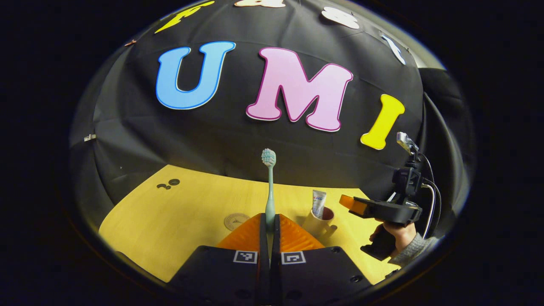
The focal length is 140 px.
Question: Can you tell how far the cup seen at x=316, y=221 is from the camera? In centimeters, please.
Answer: 32

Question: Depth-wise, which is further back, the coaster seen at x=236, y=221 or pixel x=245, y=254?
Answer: coaster seen at x=236, y=221

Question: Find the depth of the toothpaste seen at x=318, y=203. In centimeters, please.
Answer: 34

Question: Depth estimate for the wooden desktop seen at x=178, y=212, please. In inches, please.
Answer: 14

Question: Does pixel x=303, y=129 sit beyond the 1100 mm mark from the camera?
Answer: no

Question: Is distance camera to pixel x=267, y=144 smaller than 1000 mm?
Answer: yes

